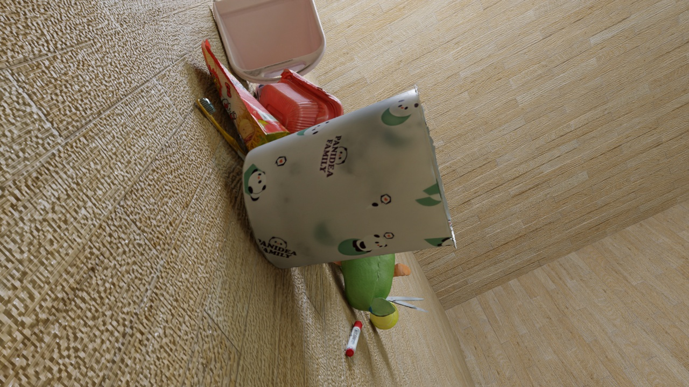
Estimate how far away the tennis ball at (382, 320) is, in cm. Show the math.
Edges: (372, 324), (398, 311)
Actual span across the view ≈ 6.5 cm
Apparent span = √((398 - 372)² + (324 - 311)²) = 29 px
Focal length ≈ 490 px
Depth = focal length × actual span / apparent span = 490 × 6.5 / 29 = 109.8 cm
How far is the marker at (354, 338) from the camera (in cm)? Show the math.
Edges: (359, 320), (348, 357)
Actual span across the view ≈ 6.7 cm
Apparent span = √((359 - 348)² + (357 - 320)²) = 39 px
Depth = focal length × actual span / apparent span = 490 × 6.7 / 39 = 84.2 cm
